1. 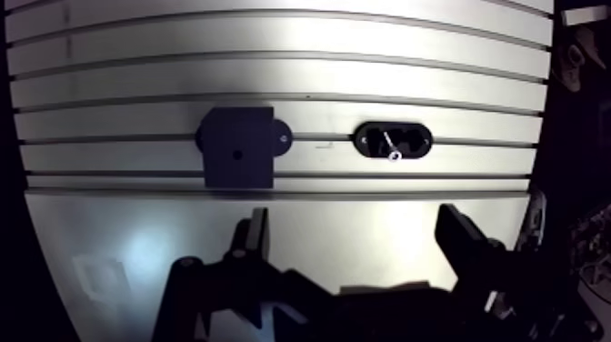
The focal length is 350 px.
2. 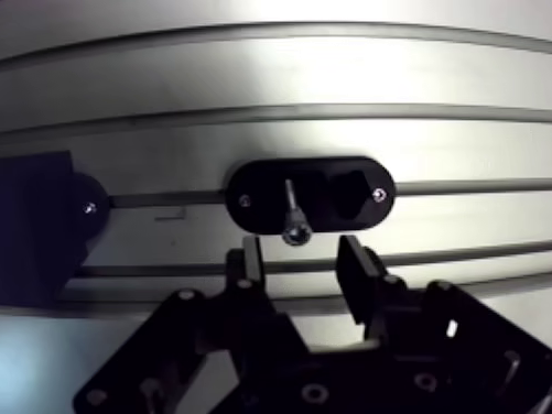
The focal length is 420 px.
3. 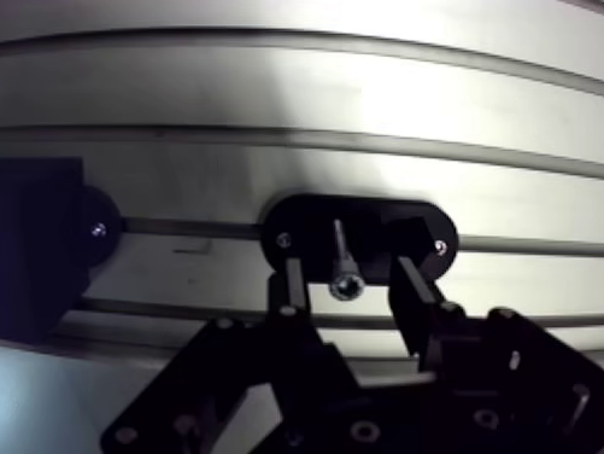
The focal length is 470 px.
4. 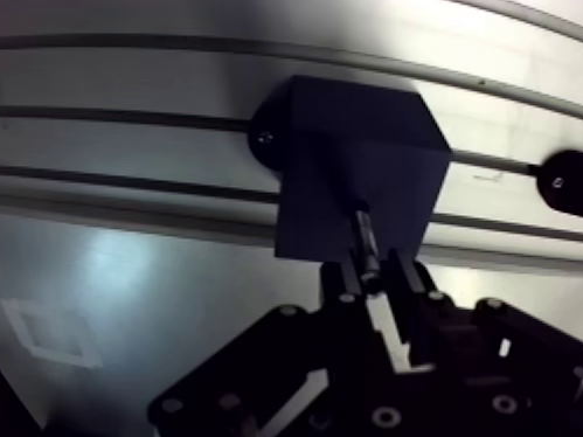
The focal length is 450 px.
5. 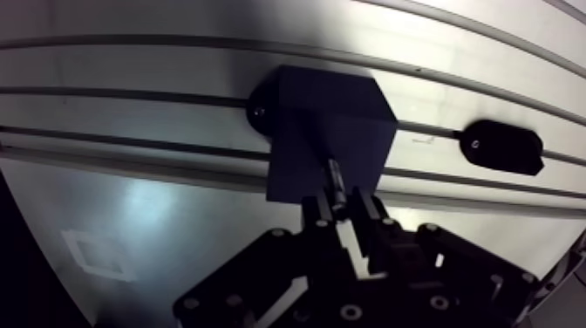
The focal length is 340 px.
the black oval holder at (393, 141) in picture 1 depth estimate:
0.405 m
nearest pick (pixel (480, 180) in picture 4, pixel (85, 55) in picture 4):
pixel (85, 55) in picture 4
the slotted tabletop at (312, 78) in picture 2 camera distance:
0.240 m
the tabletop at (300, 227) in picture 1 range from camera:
0.464 m
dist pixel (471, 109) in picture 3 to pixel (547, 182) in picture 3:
0.065 m
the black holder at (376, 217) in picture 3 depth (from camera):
0.231 m
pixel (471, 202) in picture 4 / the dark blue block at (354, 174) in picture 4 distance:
0.132 m
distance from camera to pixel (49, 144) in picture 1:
0.417 m
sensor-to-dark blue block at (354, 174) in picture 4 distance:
0.201 m
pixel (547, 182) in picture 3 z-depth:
0.240 m
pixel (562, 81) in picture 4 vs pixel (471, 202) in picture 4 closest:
pixel (562, 81) in picture 4
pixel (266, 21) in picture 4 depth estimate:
0.224 m
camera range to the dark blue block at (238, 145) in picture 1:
0.356 m
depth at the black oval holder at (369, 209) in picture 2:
0.256 m
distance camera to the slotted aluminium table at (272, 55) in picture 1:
0.395 m
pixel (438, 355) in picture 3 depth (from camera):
0.114 m
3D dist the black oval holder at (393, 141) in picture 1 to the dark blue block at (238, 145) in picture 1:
0.182 m
